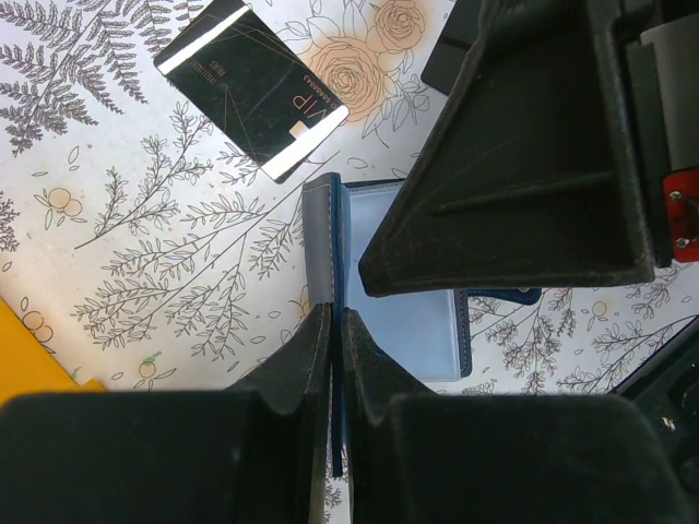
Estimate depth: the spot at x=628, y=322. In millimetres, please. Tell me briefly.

The depth of the spot at x=628, y=322 is 252 millimetres.

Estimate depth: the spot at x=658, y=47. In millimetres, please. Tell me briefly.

The depth of the spot at x=658, y=47 is 83 millimetres.

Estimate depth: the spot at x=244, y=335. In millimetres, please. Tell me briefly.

The depth of the spot at x=244, y=335 is 221 millimetres.

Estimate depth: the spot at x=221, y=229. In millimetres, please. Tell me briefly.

The depth of the spot at x=221, y=229 is 216 millimetres.

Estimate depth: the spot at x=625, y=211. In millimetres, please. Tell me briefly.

The depth of the spot at x=625, y=211 is 88 millimetres.

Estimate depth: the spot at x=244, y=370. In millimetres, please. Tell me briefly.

The depth of the spot at x=244, y=370 is 222 millimetres.

